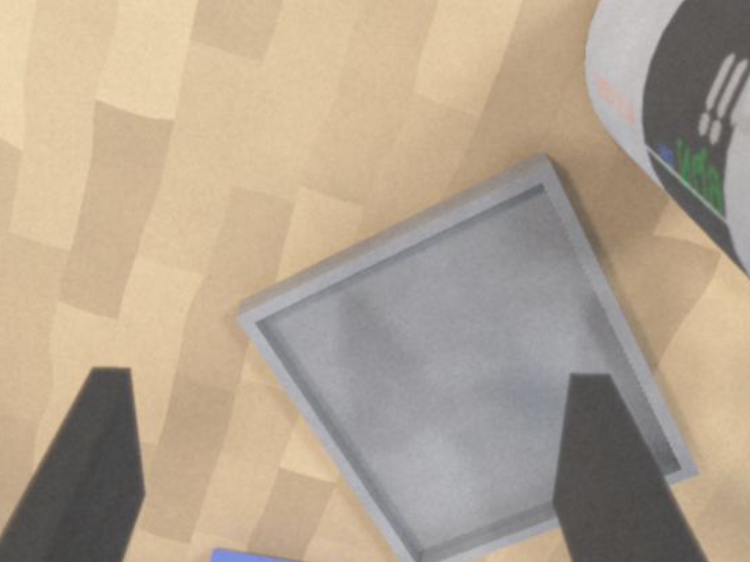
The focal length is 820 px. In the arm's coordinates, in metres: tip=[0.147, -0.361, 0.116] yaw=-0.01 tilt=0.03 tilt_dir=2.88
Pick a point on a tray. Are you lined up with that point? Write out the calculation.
Tray: at (458, 364)
Where the gripper would land: (362, 175)
Error right in the picture ≈ 0.031 m
Error up in the picture ≈ -0.060 m
Picture right, in the arm's axes = (cos(yaw), sin(yaw)) = (cos(-0.01), sin(-0.01)) = (1.000, -0.010)
Picture up, in the arm's axes = (-sin(yaw), cos(yaw)) = (0.010, 1.000)
Move = error right * picture right + error up * picture up = 0.031 * (1.000, -0.010) + (-0.060) * (0.010, 1.000) = (0.030, -0.060) m
Goal = tip + move = (0.147, -0.361) + (0.030, -0.060) = (0.177, -0.421) m
Length of the move = sqrt(0.030^2 + (-0.060)^2) = 0.067 m
Lined up (within 0.02 m)? 0.067 >= 0.02, so no
